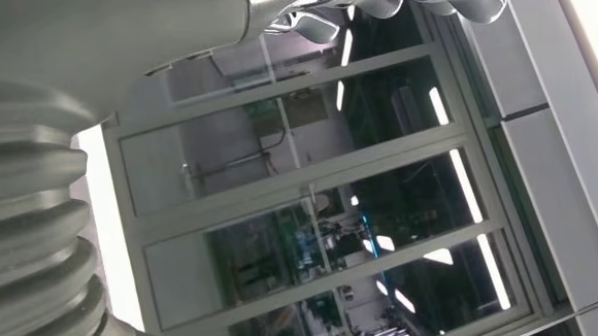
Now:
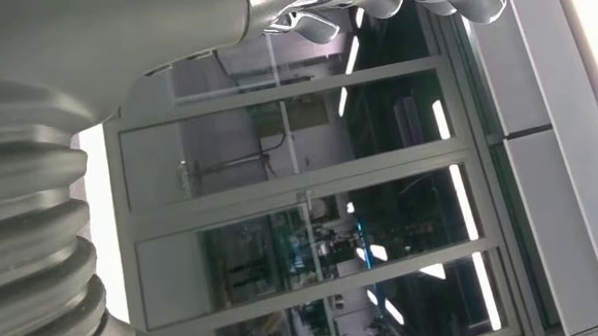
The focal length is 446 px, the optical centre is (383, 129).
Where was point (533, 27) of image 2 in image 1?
[524, 7]
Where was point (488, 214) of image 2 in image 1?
[490, 196]
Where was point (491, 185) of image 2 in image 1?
[491, 167]
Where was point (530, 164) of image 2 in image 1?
[529, 144]
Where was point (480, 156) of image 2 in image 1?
[480, 139]
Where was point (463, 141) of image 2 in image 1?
[461, 126]
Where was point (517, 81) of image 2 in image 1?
[511, 63]
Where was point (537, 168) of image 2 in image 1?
[536, 148]
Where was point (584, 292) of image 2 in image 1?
[589, 266]
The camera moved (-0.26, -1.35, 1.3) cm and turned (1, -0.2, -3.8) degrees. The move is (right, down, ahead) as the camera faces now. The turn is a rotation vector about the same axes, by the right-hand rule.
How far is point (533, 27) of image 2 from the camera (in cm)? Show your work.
In image 1: (524, 7)
Lens distortion: small
With the camera's turn undone = (524, 7) rotated by (-1, 0.2, 3.8) degrees = (533, 25)
Parallax in y = 25 - 27 = -2 px, too small to triangulate
Estimated depth ≈ 245.8 cm
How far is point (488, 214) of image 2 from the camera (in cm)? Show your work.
In image 1: (490, 196)
Lens distortion: small
With the camera's turn undone = (490, 196) rotated by (-1, 0.2, 3.8) degrees = (487, 211)
Parallax in y = 211 - 214 = -3 px, too small to triangulate
Estimated depth ≈ 258.8 cm
